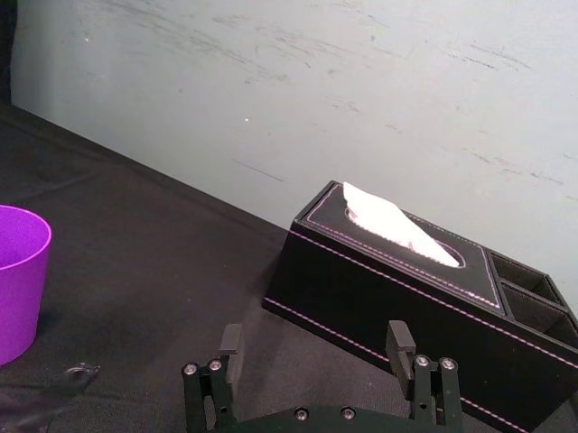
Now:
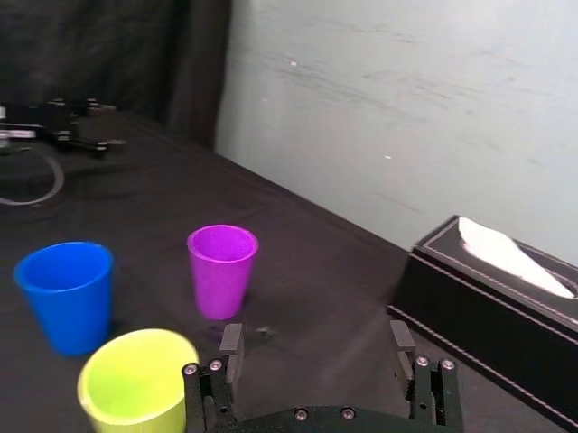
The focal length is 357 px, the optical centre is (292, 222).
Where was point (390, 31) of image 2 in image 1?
out of view
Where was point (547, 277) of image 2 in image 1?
[436, 246]
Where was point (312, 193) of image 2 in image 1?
[159, 162]
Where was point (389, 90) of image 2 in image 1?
[245, 39]
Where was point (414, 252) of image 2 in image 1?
[293, 227]
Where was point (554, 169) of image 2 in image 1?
[410, 135]
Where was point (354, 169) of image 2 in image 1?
[208, 133]
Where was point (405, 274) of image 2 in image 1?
[282, 256]
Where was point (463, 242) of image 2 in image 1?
[349, 212]
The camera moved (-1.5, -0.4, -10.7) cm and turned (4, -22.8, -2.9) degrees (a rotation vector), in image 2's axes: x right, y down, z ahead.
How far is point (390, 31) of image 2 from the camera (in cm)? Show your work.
Match in image 1: out of view, so can't triangulate
Estimated depth ≈ 71.2 cm
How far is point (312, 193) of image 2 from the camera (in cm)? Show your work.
Match in image 1: (159, 162)
Lens distortion: small
With the camera's turn undone = (159, 162) rotated by (-4, 22.8, 2.9) degrees = (310, 188)
Shift in y = 188 − 193 = -5 px, too small to triangulate
Estimated depth ≈ 96.2 cm
